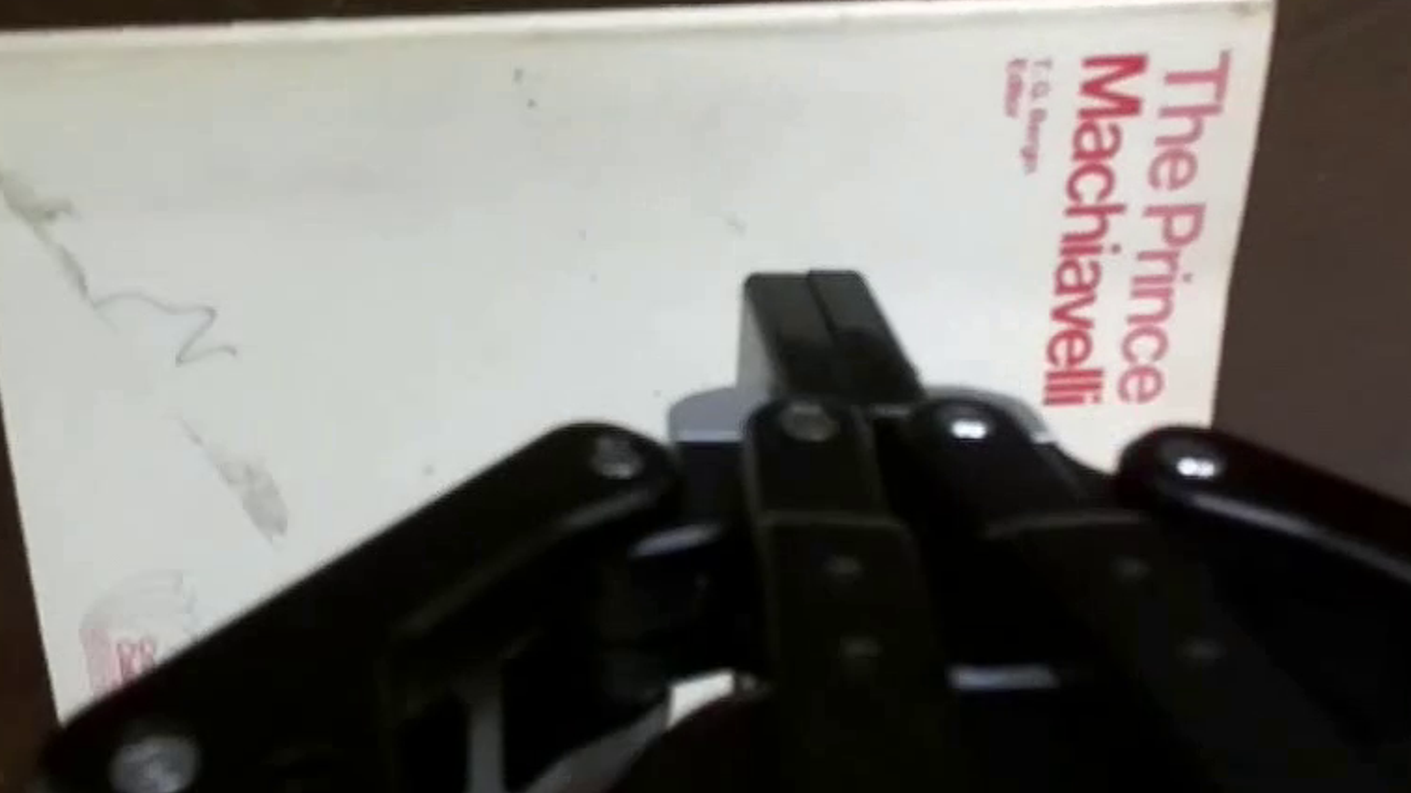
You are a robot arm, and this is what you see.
Q1. For the title to be deleted by the crop, which half of the frame should be trimmed off, left or right?
A1. right

Q2. To grab the white book from the side while staying clear of the title, approach from its right or left side, camera's view?
A2. left

Q3. Would turning the camera right swing it toward or away from the white book?
A3. away from

